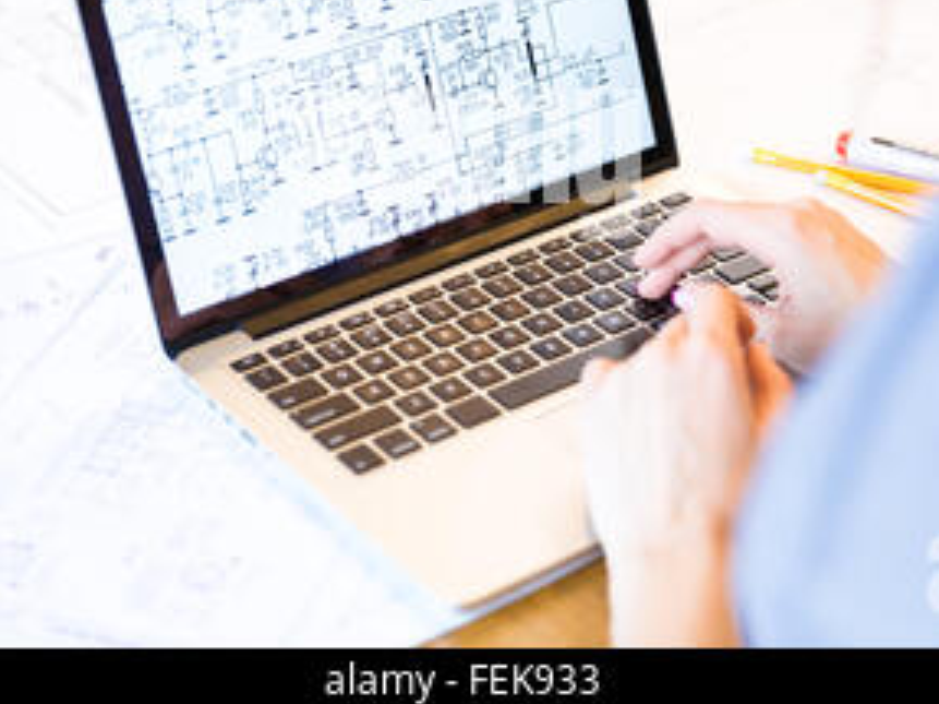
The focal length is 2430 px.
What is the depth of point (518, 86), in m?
1.19
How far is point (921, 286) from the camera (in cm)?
82.4
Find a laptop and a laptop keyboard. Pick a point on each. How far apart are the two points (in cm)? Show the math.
Laptop: pixel (394, 158), depth ≈ 116.5 cm
Laptop keyboard: pixel (482, 338), depth ≈ 112.7 cm
Gap in the image plane ≈ 9.4 cm
Depth gap = 116.5 - 112.7 = 3.8 cm
Distance = √(gap in the image plane² + depth gap²) = √(9.4² + 3.8²) = 10.1 cm
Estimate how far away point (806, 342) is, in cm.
111.3
